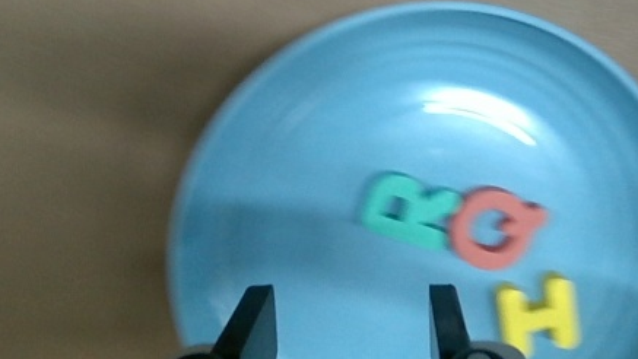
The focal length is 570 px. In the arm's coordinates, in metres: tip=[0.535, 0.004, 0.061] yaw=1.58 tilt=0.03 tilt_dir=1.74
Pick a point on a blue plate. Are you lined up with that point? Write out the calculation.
Blue plate: at (300, 149)
Spot straight below the gripper: (355, 240)
Offset right in the picture ≈ -0.020 m
Offset up in the picture ≈ 0.037 m
Picture right, in the arm's axes = (cos(yaw), sin(yaw)) = (cos(1.58), sin(1.58)) = (-0.009, 1.000)
Picture up, in the arm's axes = (-sin(yaw), cos(yaw)) = (-1.000, -0.009)
Move = offset right * picture right + offset up * picture up = -0.020 * (-0.009, 1.000) + 0.037 * (-1.000, -0.009) = (-0.037, -0.020) m
Goal = tip + move = (0.535, 0.004) + (-0.037, -0.020) = (0.498, -0.016) m
Distance to move = sqrt((-0.037)^2 + (-0.020)^2) = 0.042 m
Lined up (within 0.02 m)? 0.042 >= 0.02, so no
